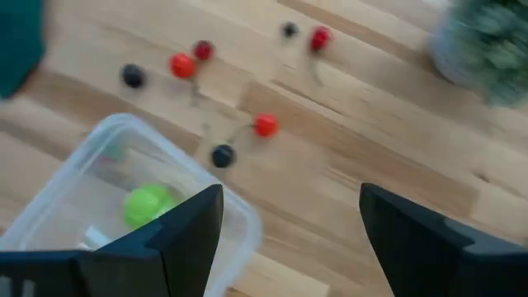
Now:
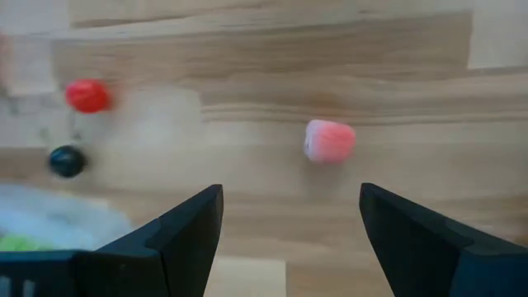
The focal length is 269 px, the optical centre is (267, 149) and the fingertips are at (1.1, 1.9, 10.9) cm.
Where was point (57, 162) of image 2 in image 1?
[221, 154]
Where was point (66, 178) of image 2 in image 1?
[216, 167]
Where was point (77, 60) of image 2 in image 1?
[263, 100]
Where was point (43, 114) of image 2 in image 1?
[215, 116]
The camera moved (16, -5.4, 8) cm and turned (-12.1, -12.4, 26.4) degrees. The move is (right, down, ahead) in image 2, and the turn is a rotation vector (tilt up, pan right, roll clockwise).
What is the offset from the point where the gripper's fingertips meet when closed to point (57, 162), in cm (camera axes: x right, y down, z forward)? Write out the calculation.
Same point in image 1: (221, 154)
Lens distortion: small
With the camera's turn undone = (221, 154) rotated by (12.1, 12.4, -26.4) degrees = (272, 106)
Disparity in x = 272 − 57 = 215 px
Pixels from centre = 272 − 267 = 5 px
Depth = (focal length × move right − pixels from centre × move ahead) ÷ disparity = (269 × 16 − 5 × 8) ÷ 215 = (4304 − 40) ÷ 215 = 4264 ÷ 215 = 19.8 cm
Right of the camera ≈ -15.7 cm
Down from the camera ≈ 0.9 cm
From the fingertips = (right, down, depth) − fingertips = (-15.7, 0.9, 19.8) − (1.1, 1.9, 10.9) = (-16.8, -1.0, 8.9) cm
Between the fingers? no
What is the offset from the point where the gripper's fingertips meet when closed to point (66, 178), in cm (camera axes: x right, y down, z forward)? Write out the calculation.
Same point in image 1: (216, 167)
Lens distortion: small
With the camera's turn undone = (216, 167) rotated by (12.1, 12.4, -26.4) degrees = (273, 119)
Disparity in x = 273 − 66 = 207 px
Pixels from centre = 273 − 267 = 6 px
Depth = (focal length × move right − pixels from centre × move ahead) ÷ disparity = (269 × 16 − 6 × 8) ÷ 207 = (4304 − 48) ÷ 207 = 4256 ÷ 207 = 20.6 cm
Right of the camera ≈ -15.7 cm
Down from the camera ≈ 2.2 cm
From the fingertips = (right, down, depth) − fingertips = (-15.7, 2.2, 20.6) − (1.1, 1.9, 10.9) = (-16.8, 0.3, 9.7) cm
Between the fingers? no
